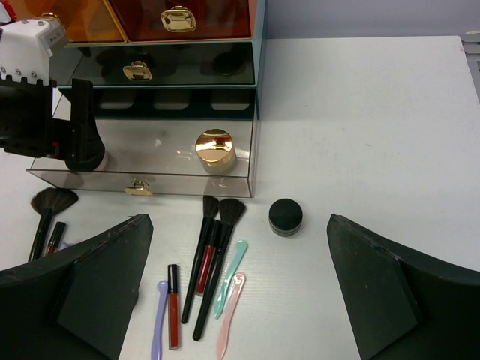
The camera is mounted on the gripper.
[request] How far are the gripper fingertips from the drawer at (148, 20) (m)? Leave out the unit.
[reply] 0.307
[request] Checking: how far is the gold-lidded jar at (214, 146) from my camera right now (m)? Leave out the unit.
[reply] 0.429
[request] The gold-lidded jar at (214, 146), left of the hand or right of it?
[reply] left
